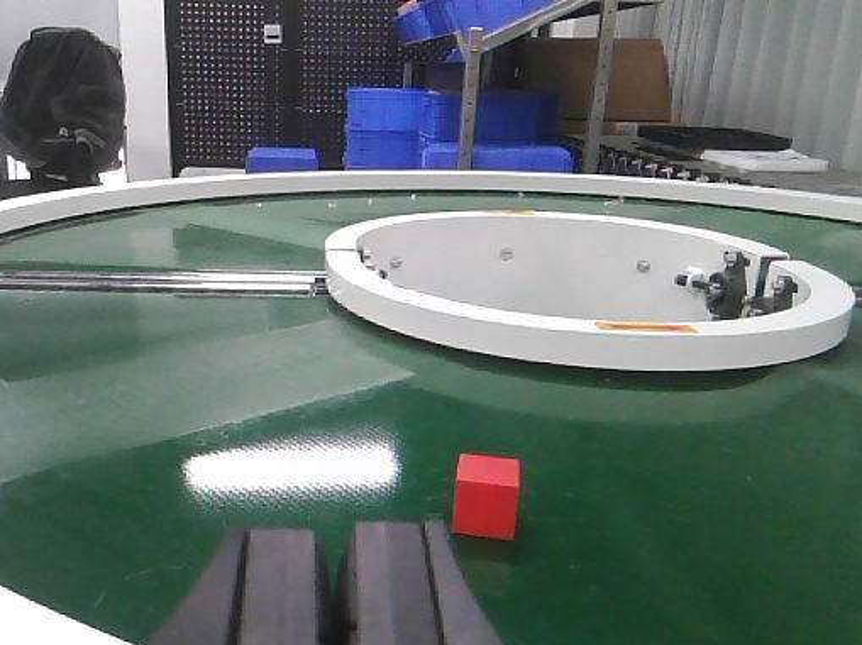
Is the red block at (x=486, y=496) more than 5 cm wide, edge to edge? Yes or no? no
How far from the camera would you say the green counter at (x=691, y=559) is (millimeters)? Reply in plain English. The green counter at (x=691, y=559) has a depth from the camera of 461 mm.
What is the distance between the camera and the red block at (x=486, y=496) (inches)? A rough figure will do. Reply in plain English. The distance between the lens and the red block at (x=486, y=496) is 18 in.
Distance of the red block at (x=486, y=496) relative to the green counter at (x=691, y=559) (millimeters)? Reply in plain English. The green counter at (x=691, y=559) and the red block at (x=486, y=496) sit about 115 mm from each other.
